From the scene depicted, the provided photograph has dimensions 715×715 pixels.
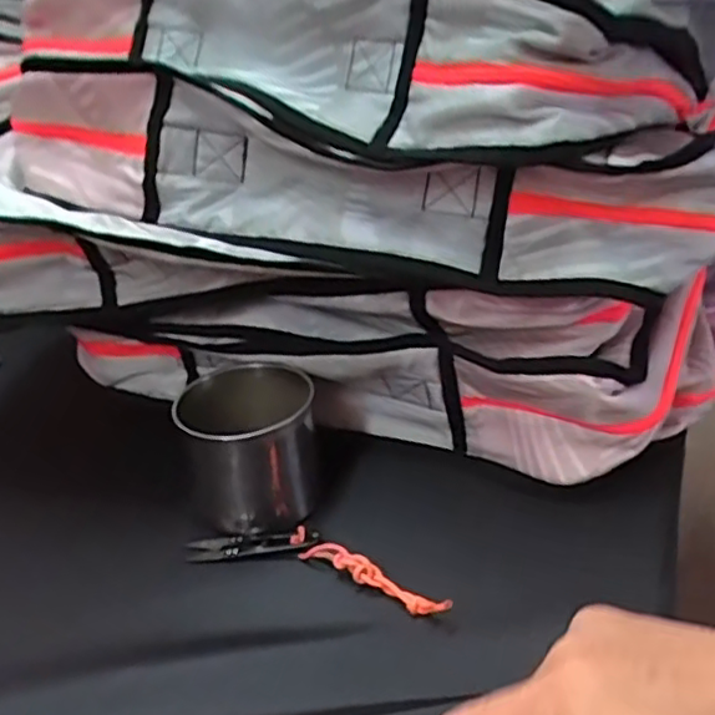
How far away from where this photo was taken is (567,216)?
1.597 ft

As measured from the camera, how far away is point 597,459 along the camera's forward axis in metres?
0.526

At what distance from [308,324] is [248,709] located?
0.295 metres

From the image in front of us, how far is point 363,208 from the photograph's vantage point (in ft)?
1.657

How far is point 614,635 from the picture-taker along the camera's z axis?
247 mm

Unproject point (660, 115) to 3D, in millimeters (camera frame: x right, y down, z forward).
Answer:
(214, -171, 526)

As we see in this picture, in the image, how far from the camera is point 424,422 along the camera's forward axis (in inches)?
23.67

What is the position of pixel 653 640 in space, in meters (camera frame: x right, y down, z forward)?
(0.097, 0.093, 0.245)

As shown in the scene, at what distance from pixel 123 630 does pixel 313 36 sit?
42.2cm

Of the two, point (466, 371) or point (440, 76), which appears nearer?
point (440, 76)

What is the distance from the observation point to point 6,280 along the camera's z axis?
57.2cm

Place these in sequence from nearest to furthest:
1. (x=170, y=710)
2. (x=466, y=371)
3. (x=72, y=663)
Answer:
(x=170, y=710)
(x=72, y=663)
(x=466, y=371)

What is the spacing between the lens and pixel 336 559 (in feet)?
1.641

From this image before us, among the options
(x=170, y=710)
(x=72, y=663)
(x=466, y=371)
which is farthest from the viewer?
(x=466, y=371)

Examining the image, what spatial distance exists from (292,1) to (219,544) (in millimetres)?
388

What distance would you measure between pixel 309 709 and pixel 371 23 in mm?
428

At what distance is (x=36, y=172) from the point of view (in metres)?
0.555

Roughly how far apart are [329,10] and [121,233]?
210mm

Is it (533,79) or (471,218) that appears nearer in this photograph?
(533,79)

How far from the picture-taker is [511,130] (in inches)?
17.47

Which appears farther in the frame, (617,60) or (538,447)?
(538,447)

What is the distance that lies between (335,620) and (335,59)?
378 millimetres

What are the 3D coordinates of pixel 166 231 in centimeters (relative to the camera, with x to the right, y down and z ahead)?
(-13.4, -8.8, 52.1)
